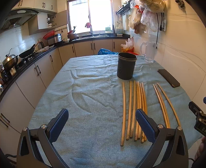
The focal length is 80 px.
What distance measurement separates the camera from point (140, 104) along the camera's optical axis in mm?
223

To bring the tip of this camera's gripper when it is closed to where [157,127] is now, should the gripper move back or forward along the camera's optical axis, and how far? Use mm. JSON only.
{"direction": "back", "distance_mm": 70}

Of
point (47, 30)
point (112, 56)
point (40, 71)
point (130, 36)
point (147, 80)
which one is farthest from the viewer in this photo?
point (47, 30)

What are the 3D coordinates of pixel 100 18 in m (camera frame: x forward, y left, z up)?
(1.428, 0.056, 1.663)

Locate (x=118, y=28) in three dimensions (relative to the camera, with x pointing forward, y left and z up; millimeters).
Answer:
(1434, -370, 1321)

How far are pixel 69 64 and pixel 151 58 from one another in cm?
59.7

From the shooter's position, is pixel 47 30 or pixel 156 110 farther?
pixel 47 30

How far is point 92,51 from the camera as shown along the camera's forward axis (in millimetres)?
1415

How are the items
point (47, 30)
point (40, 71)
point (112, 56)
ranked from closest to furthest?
point (112, 56), point (40, 71), point (47, 30)

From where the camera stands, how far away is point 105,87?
0.999 feet

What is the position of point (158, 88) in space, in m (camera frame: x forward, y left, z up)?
(0.284, -0.245, -0.008)

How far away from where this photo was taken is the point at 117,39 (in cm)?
127.4

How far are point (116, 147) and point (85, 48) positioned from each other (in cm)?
153.7

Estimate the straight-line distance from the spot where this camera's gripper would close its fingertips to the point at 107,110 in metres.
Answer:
0.102

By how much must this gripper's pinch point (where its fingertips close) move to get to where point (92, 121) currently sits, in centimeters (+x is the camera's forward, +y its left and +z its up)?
(6.8, 2.8, -6.0)

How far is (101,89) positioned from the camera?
294mm

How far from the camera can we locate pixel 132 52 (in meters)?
1.212

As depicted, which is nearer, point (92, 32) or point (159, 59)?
point (159, 59)

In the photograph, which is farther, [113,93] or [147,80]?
[147,80]

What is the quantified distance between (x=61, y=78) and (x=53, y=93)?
0.355 ft

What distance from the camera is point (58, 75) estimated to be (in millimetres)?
398

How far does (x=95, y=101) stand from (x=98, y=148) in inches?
5.84

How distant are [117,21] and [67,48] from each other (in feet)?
4.159

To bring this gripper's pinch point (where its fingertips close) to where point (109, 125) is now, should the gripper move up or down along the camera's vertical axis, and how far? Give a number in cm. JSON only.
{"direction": "down", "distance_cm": 6.8}

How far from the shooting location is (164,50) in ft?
1.645

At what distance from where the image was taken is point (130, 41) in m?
1.076

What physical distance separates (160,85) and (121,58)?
22.5 centimetres
